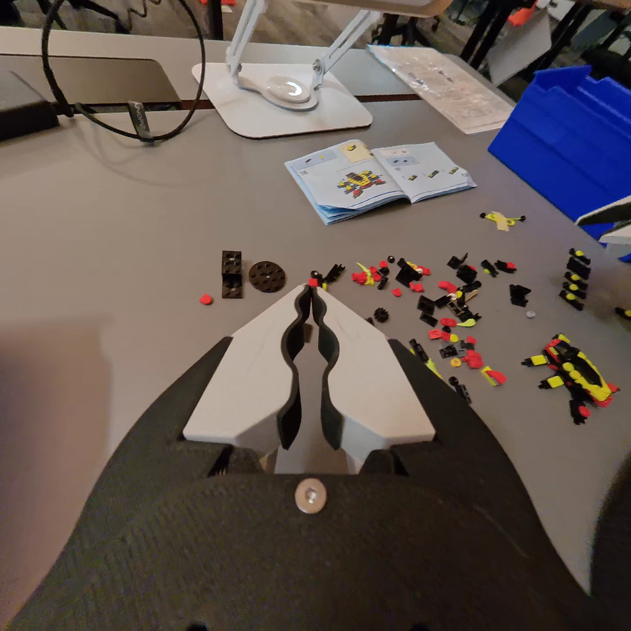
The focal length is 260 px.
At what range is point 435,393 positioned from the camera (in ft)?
0.25

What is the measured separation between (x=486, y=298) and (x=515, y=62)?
3288 millimetres

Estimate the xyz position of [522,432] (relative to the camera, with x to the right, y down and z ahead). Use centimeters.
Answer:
(17.4, 9.8, 22.3)

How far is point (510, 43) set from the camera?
2.29m

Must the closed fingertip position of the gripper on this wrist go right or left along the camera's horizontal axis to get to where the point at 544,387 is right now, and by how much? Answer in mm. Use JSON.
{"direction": "right", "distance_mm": 212}

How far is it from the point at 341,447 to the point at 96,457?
163 millimetres

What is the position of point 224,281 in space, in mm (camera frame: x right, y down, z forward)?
(-76, -28, 221)

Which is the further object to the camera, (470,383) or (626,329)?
(626,329)

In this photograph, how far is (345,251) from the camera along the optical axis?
274 millimetres

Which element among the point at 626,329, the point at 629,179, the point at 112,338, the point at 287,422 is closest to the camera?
the point at 287,422

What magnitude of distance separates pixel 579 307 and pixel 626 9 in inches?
162.18

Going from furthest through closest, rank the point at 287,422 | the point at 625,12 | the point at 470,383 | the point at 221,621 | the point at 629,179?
1. the point at 625,12
2. the point at 629,179
3. the point at 470,383
4. the point at 287,422
5. the point at 221,621

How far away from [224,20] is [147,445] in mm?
3042

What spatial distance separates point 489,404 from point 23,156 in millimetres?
468

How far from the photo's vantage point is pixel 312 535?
45mm

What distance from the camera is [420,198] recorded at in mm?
336

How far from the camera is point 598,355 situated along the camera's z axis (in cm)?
28.4

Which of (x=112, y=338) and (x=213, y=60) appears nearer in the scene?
(x=112, y=338)

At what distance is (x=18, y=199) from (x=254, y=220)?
0.623 feet

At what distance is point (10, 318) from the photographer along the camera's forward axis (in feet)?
0.58

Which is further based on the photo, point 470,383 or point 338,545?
point 470,383

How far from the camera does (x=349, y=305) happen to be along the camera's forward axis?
0.24 meters

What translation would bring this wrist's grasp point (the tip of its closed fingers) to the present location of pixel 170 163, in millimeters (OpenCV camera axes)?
(-150, -143, 121)

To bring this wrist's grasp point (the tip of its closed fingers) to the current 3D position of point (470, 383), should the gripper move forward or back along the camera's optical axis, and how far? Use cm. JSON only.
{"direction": "forward", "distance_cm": 8.2}

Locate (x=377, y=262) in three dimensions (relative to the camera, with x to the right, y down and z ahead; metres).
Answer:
(0.064, -0.055, 0.276)

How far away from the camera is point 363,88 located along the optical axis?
0.45 metres

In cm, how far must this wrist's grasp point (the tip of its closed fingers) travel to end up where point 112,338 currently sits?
15.0
